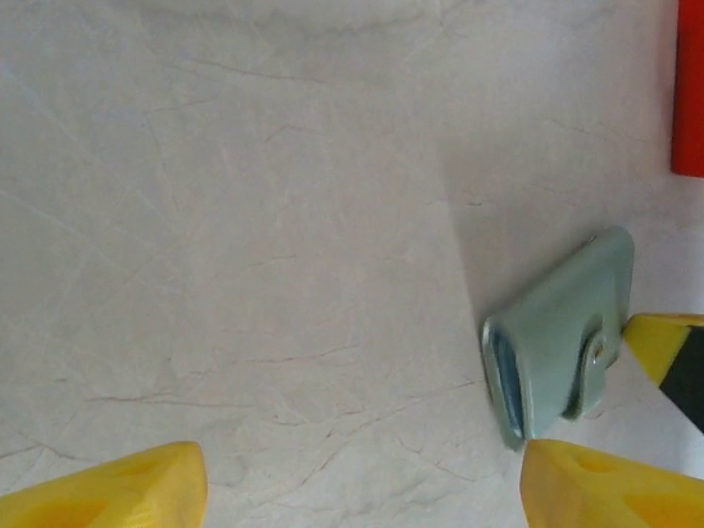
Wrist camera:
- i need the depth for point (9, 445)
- 12.6 cm.
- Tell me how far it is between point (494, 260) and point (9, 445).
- 18.6 cm.
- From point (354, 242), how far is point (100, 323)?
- 8.5 cm.
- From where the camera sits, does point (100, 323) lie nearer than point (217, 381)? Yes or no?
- Yes.
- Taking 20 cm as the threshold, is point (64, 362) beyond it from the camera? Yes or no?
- No.
